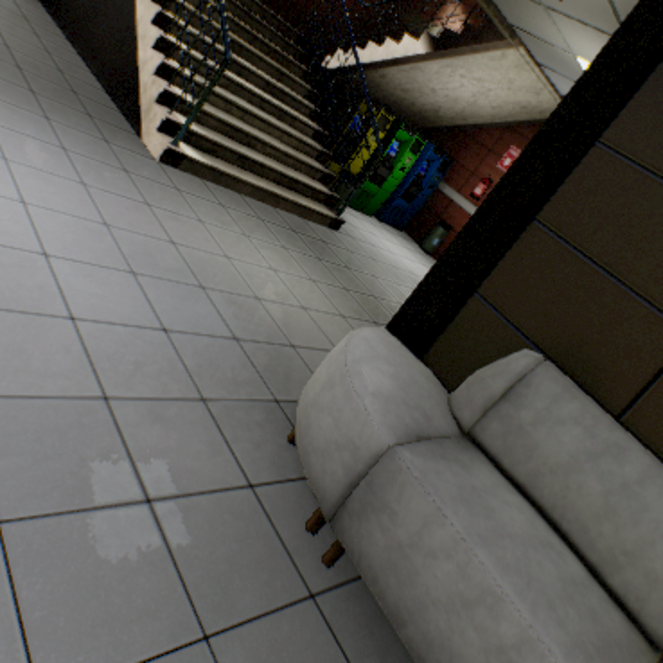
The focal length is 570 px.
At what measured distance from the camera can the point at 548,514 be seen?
98.8 inches

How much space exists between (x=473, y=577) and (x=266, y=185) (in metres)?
4.93

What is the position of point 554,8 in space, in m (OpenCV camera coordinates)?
(2.11, -3.06, 4.91)

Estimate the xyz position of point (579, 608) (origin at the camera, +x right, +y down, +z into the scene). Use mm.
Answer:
(862, 930, 2111)

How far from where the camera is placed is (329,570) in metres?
2.51

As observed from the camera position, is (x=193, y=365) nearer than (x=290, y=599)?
No

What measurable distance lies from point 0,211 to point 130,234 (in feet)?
2.66

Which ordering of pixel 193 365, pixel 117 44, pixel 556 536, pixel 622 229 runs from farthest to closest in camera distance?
pixel 117 44
pixel 193 365
pixel 622 229
pixel 556 536

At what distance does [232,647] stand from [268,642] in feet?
0.46

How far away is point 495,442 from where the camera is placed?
268 cm

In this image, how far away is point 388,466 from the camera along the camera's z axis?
2317 mm

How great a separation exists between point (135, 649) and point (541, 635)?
1.21 meters

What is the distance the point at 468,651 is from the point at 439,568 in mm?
248

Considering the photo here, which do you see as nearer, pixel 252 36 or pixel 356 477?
pixel 356 477

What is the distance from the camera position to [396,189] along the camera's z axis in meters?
9.58

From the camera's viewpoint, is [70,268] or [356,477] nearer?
[356,477]

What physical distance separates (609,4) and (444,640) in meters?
4.49

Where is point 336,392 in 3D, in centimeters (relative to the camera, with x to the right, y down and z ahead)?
(3, 25, 261)

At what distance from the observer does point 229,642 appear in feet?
6.56

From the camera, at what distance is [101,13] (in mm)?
6565

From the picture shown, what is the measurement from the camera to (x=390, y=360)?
2.88m

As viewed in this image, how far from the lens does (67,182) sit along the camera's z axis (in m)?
3.78

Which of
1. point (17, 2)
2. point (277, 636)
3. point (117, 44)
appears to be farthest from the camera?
point (17, 2)
